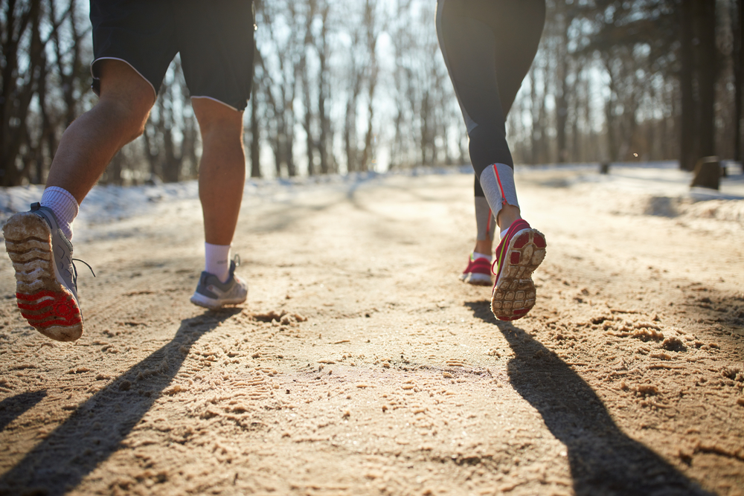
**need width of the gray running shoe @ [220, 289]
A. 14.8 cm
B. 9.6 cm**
B

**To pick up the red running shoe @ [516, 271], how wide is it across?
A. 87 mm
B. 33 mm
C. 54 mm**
A

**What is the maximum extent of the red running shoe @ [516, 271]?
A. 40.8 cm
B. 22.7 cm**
B

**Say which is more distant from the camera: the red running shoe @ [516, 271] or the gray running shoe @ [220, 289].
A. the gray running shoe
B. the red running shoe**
A

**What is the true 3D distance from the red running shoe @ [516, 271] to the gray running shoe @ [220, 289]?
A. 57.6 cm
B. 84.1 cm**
B

